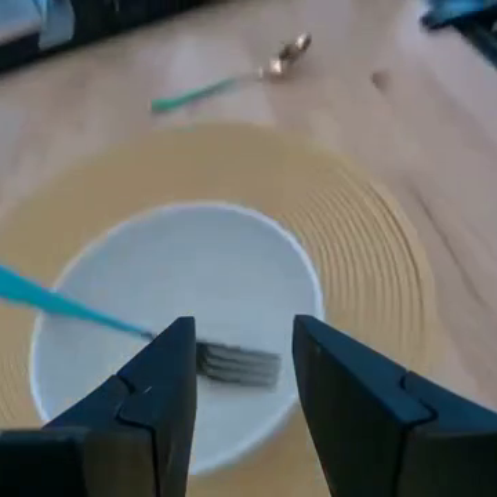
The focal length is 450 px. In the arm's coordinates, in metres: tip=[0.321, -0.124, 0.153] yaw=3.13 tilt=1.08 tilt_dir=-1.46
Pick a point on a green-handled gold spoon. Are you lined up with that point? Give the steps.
Green-handled gold spoon: at (296, 47)
Spot straight below the gripper: (291, 491)
Gap right in the picture ≈ 0.059 m
Gap up in the picture ≈ 0.387 m
Picture right, in the arm's axes = (cos(yaw), sin(yaw)) = (cos(3.13), sin(3.13)) = (-1.000, 0.012)
Picture up, in the arm's axes = (-sin(yaw), cos(yaw)) = (-0.012, -1.000)
Move = gap right × picture right + gap up × picture up = 0.059 × (-1.000, 0.012) + 0.387 × (-0.012, -1.000) = (-0.064, -0.386) m
Target = tip + move = (0.321, -0.124) + (-0.064, -0.386) = (0.257, -0.510) m
Distance to move = √((-0.064)² + (-0.386)²) = 0.391 m
Lined up (within 0.02 m)? 0.391 ≥ 0.02, so no
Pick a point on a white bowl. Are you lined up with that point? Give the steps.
White bowl: at (203, 261)
Spot straight below the gripper: (291, 491)
Gap right in the picture ≈ -0.034 m
Gap up in the picture ≈ 0.121 m
Picture right, in the arm's axes = (cos(yaw), sin(yaw)) = (cos(3.13), sin(3.13)) = (-1.000, 0.012)
Picture up, in the arm's axes = (-sin(yaw), cos(yaw)) = (-0.012, -1.000)
Move = gap right × picture right + gap up × picture up = -0.034 × (-1.000, 0.012) + 0.121 × (-0.012, -1.000) = (0.033, -0.121) m
Target = tip + move = (0.321, -0.124) + (0.033, -0.121) = (0.354, -0.245) m
Distance to move = √(0.033² + (-0.121)²) = 0.125 m
Lined up (within 0.02 m)? 0.125 ≥ 0.02, so no
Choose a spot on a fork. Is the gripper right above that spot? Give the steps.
Fork: at (228, 363)
Spot straight below the gripper: (291, 491)
Gap right in the picture ≈ -0.027 m
Gap up in the picture ≈ 0.065 m
Picture right, in the arm's axes = (cos(yaw), sin(yaw)) = (cos(3.13), sin(3.13)) = (-1.000, 0.012)
Picture up, in the arm's axes = (-sin(yaw), cos(yaw)) = (-0.012, -1.000)
Move = gap right × picture right + gap up × picture up = -0.027 × (-1.000, 0.012) + 0.065 × (-0.012, -1.000) = (0.026, -0.065) m
Target = tip + move = (0.321, -0.124) + (0.026, -0.065) = (0.347, -0.189) m
Distance to move = √(0.026² + (-0.065)²) = 0.070 m
Lined up (within 0.02 m)? 0.070 ≥ 0.02, so no
